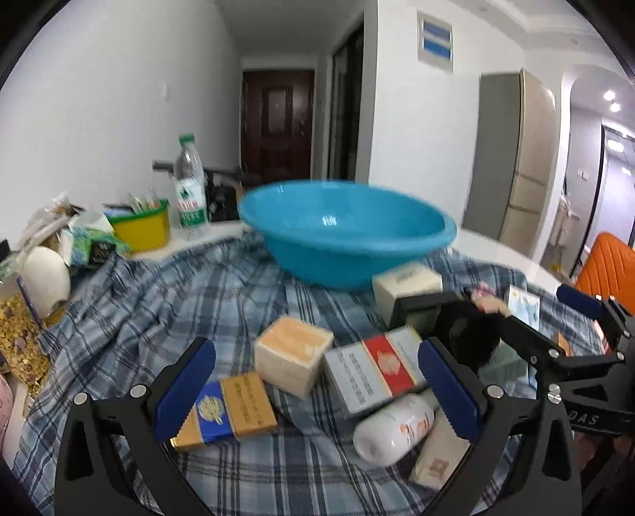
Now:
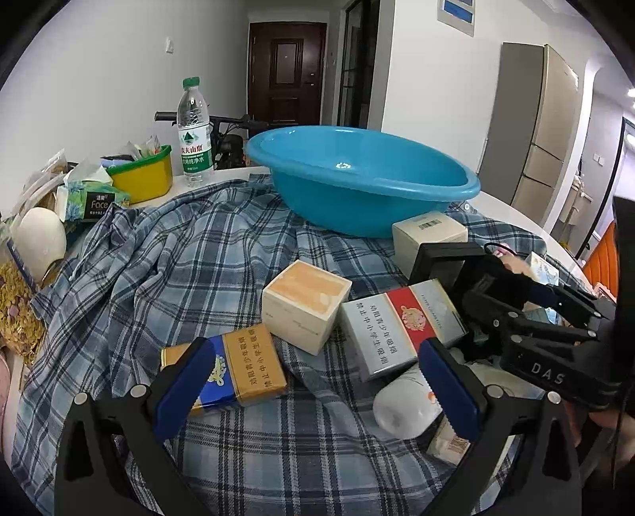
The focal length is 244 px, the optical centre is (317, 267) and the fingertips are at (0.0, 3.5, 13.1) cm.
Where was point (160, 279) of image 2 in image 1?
[162, 330]
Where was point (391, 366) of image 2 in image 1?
[369, 405]
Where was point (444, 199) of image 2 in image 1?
[420, 251]
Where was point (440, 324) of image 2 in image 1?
[413, 367]
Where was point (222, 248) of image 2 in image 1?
[218, 303]
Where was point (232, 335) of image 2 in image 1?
[229, 381]
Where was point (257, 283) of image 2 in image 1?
[250, 336]
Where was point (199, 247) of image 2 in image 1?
[197, 302]
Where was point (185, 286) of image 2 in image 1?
[185, 337]
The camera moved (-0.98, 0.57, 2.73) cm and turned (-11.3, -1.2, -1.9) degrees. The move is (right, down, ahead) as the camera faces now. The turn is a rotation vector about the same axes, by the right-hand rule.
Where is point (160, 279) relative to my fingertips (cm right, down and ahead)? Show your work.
In image 1: (162, 330)
Lens distortion: too large to triangulate
Depth by eye ≈ 20.7 cm
Right of the camera ≈ -15.7 cm
Down from the camera ≈ 1.2 cm
From the fingertips = (right, down, depth) − fingertips = (-15.7, 1.2, 20.7) − (0.0, 3.5, 13.1) = (-15.7, -2.3, 7.6) cm
Between the fingers? no
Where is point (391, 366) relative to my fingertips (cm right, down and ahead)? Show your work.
In image 1: (369, 405)
Lens distortion: noticeable, but triangulation still works here
Without the rotation = (369, 405) rotated by (11.3, 1.2, 1.9) degrees = (366, 349)
Disparity in x = 366 − 391 = -25 px
Pixels from centre = 366 − 317 = 49 px
Depth = (focal length × move right − pixels from centre × move ahead) / disparity = (244 × (-0.98) − 49 × 2.73) / (-25) = (-239.12 − 133.77) / (-25) = -372.89 / (-25) = 14.9 cm
Right of the camera ≈ 5.0 cm
Down from the camera ≈ 6.6 cm
From the fingertips = (right, down, depth) − fingertips = (5.0, 6.6, 14.9) − (0.0, 3.5, 13.1) = (5.0, 3.1, 1.8) cm
Between the fingers? no
